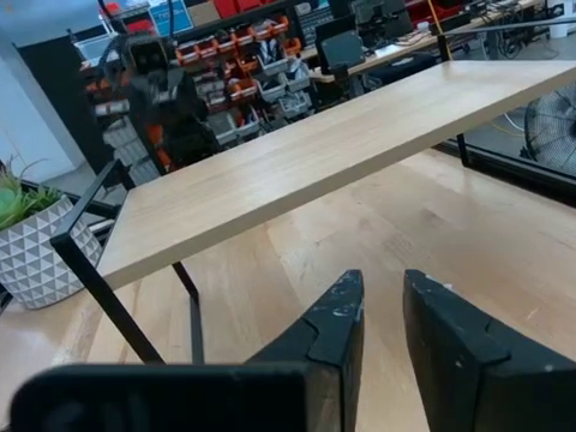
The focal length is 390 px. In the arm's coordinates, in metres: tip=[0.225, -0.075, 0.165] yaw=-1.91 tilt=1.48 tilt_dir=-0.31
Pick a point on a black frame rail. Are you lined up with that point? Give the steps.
Black frame rail: pixel (61, 241)
Where the gripper would land if lowered vertically: below the picture
Offset right in the picture: about -0.180 m
Offset up in the picture: about 0.103 m
Picture right, in the arm's axes = (cos(yaw), sin(yaw)) = (cos(-1.91), sin(-1.91)) = (-0.333, -0.943)
Picture up, in the arm's axes = (-sin(yaw), cos(yaw)) = (0.943, -0.333)
Move = offset right * picture right + offset up * picture up = -0.180 * (-0.333, -0.943) + 0.103 * (0.943, -0.333) = (0.157, 0.135) m
New position = tip + move = (0.225, -0.075) + (0.157, 0.135) = (0.382, 0.060) m
Distance to move = sqrt(0.157^2 + 0.135^2) = 0.207 m
Lined up (within 0.02 m)? 0.207 >= 0.02, so no
